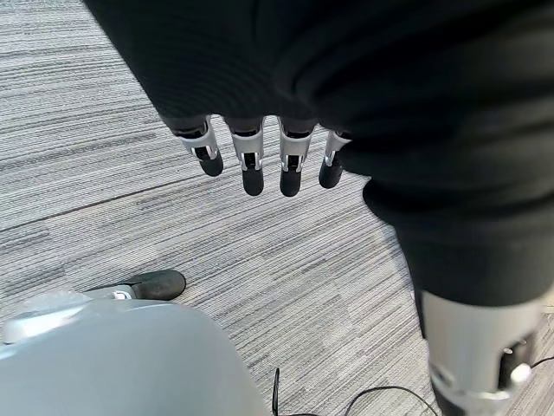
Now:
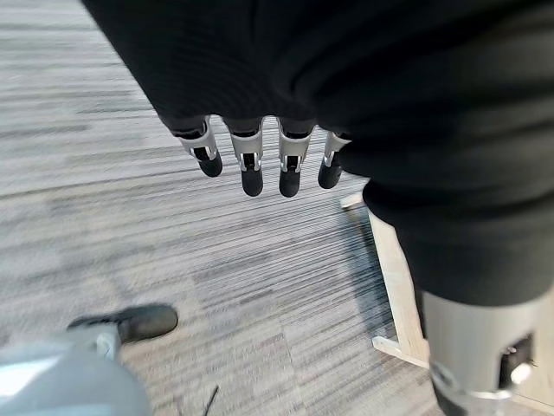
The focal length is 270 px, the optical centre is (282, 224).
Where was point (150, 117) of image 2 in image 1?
hidden
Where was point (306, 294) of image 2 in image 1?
[353, 259]
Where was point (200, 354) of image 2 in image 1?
[278, 317]
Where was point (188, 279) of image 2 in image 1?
[258, 257]
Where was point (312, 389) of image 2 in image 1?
[368, 339]
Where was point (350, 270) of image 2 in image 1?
[384, 235]
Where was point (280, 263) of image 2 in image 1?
[328, 236]
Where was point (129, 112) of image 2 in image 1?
hidden
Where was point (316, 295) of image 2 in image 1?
[360, 260]
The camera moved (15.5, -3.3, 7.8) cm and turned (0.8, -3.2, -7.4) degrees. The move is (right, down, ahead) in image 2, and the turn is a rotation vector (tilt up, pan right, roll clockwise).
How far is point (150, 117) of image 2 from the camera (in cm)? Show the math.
Same point in image 1: hidden, so can't triangulate
Depth: about 52.6 cm
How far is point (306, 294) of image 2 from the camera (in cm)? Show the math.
Same point in image 1: (353, 259)
Lens distortion: small
With the camera's turn undone = (353, 259) rotated by (-0.8, 3.2, 7.4) degrees = (364, 273)
Shift in x = 364 - 306 = 58 px
Pixels from centre = 364 - 282 = 82 px
Depth = (focal length * move right - pixels from centre * move ahead) / shift = (270 * 15.5 - 82 * 7.8) / 58 = (4185 - 639.6) / 58 = 3545.4 / 58 = 61.1 cm
